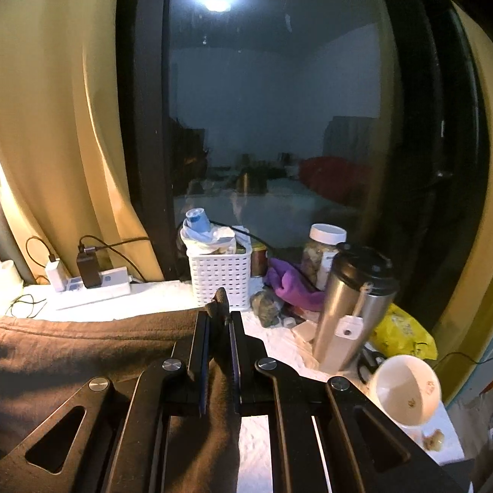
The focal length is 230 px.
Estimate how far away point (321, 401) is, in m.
0.061
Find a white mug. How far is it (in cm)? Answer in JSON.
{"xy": [398, 394], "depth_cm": 18.7}
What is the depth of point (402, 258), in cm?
60.5
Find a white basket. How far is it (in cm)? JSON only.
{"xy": [212, 272], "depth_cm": 36.1}
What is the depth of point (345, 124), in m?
0.457
